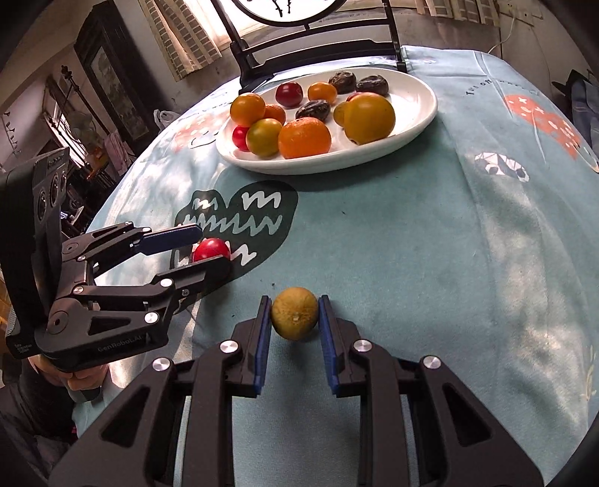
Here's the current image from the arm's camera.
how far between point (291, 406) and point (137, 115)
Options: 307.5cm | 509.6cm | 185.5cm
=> 185.5cm
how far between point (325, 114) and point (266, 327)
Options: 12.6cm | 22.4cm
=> 22.4cm
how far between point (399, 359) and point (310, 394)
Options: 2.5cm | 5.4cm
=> 5.4cm
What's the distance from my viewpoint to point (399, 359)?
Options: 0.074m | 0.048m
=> 0.074m
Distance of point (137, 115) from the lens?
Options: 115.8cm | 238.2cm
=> 115.8cm
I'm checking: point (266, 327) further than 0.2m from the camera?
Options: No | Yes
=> No
